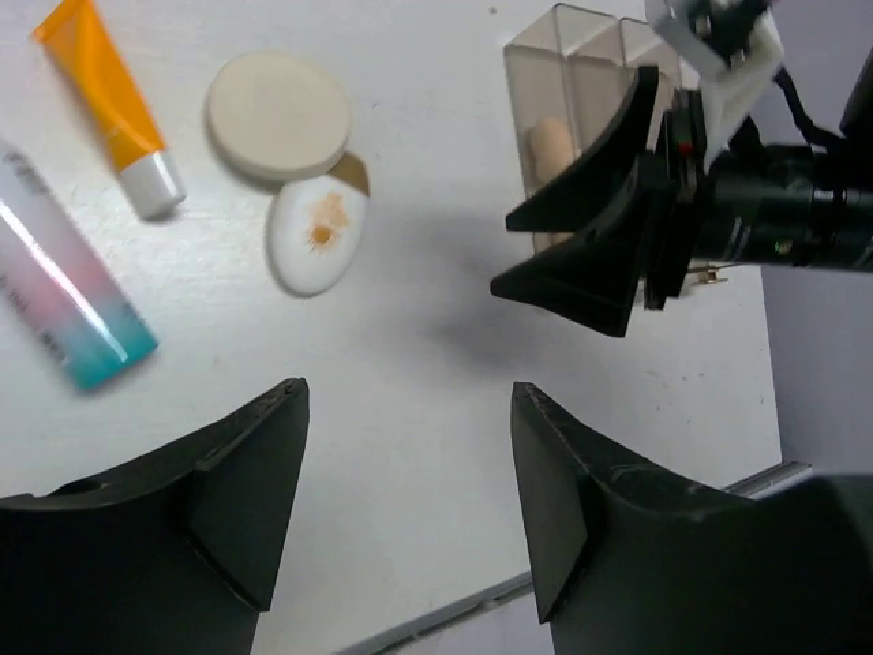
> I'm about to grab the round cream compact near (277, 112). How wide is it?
Best guess: 8.8 centimeters.
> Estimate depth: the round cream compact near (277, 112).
33.5 centimeters, roughly.
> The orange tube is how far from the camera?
About 27.6 centimeters.
